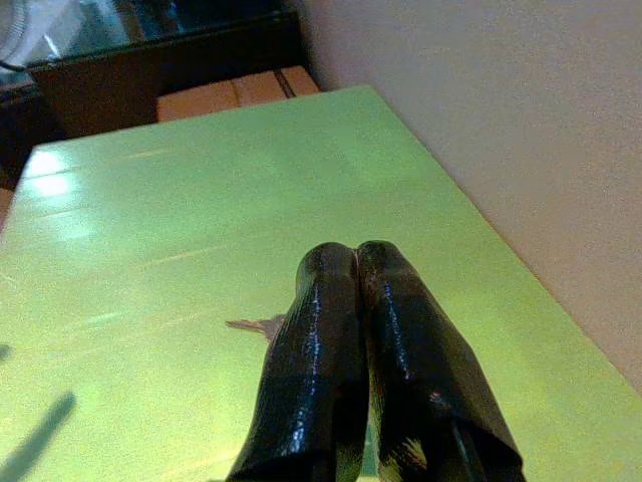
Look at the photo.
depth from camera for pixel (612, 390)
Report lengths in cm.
25.2 centimetres
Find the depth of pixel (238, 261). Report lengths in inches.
13.8 inches
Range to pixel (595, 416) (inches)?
9.5 inches
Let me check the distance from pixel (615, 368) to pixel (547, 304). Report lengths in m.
0.056 metres
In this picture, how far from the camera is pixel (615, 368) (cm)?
26.1 centimetres
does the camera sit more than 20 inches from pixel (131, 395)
no
